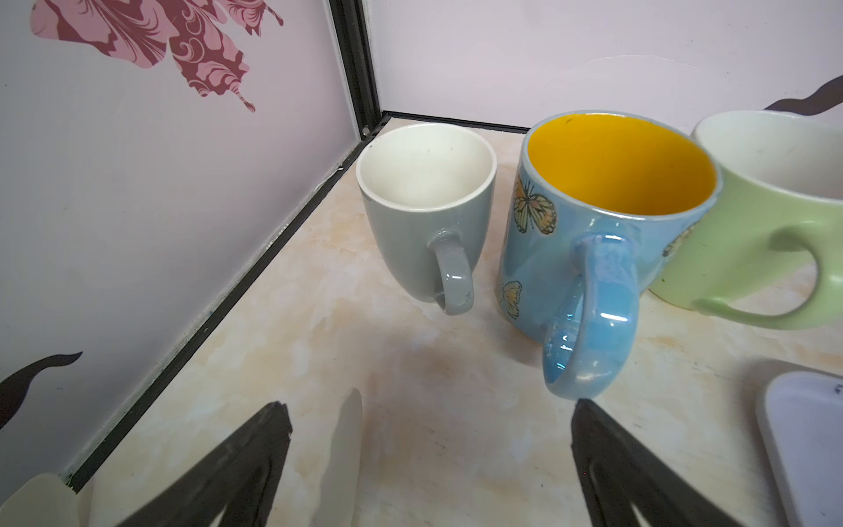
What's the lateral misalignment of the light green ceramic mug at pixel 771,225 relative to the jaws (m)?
right: 0.165

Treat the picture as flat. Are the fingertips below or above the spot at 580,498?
above

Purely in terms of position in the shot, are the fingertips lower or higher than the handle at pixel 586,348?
lower

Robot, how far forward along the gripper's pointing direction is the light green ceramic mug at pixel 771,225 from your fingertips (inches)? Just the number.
2.7

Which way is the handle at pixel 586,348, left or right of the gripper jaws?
right

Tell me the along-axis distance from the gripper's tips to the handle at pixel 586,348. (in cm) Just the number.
2.0

